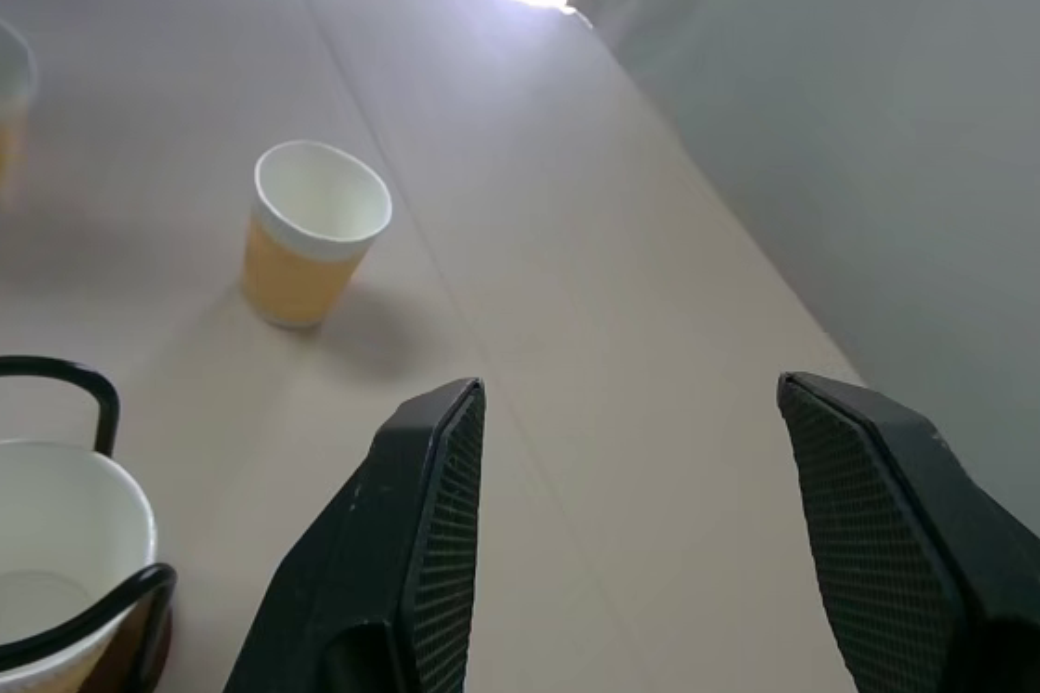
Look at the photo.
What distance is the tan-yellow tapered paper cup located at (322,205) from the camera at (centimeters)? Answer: 40.8 centimeters
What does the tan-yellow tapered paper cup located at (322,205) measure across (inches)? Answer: 2.4 inches
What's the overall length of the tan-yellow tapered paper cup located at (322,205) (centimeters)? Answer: 10.0 centimeters
